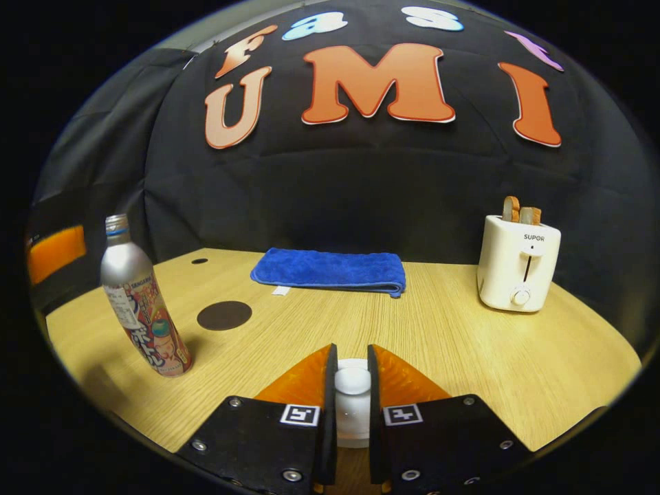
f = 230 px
the point at (459, 343) vs the point at (194, 161) farther: the point at (194, 161)
the point at (317, 204) distance from lens: 22 inches
lens-to-point at (358, 254) distance: 22 inches
lens-to-point at (490, 366) distance: 7 inches
